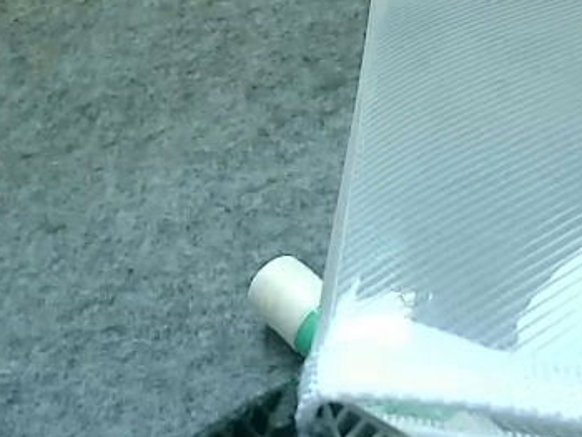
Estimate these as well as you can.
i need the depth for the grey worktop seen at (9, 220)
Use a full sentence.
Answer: In this image, the depth of the grey worktop seen at (9, 220) is roughly 27.7 centimeters.
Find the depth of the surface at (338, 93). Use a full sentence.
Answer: The camera's distance to the surface at (338, 93) comes out to 27.1 centimeters.
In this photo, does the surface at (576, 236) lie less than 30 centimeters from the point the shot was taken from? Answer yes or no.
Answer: yes
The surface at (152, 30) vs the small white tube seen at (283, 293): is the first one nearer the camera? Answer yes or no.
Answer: no
